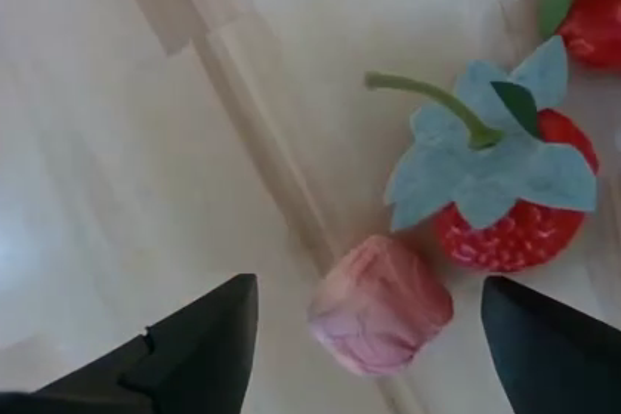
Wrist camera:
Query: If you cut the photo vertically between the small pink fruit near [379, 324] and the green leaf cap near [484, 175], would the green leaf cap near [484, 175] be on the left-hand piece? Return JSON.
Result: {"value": "no"}
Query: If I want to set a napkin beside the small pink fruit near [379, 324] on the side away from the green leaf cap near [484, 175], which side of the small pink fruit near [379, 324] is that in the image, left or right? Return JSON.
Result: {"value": "left"}
